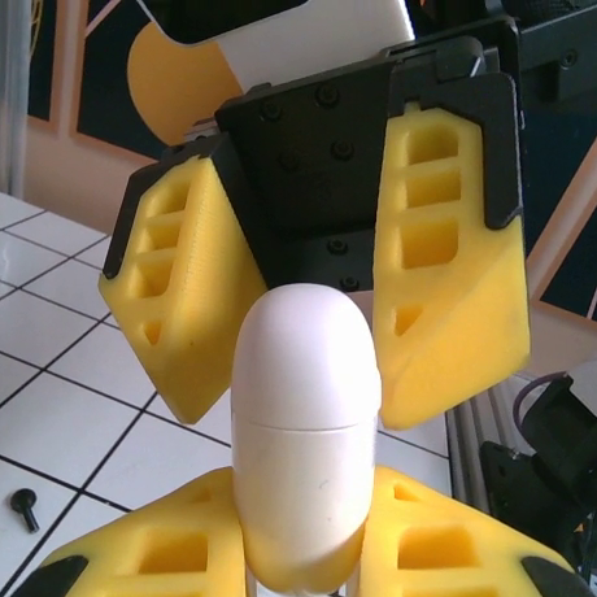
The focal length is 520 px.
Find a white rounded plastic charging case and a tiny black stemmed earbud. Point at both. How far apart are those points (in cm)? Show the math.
White rounded plastic charging case: pixel (304, 430), depth ≈ 6.5 cm
Tiny black stemmed earbud: pixel (25, 508), depth ≈ 34.3 cm
Offset in the image plane ≈ 21.4 cm
Depth offset = 34.3 - 6.5 = 27.8 cm
Total distance = sqrt(offset in the image plane^2 + depth offset^2) = sqrt(21.4^2 + 27.8^2) = 35.1 cm
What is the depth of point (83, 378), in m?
0.475
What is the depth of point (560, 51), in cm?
18.5
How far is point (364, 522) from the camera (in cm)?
7.1
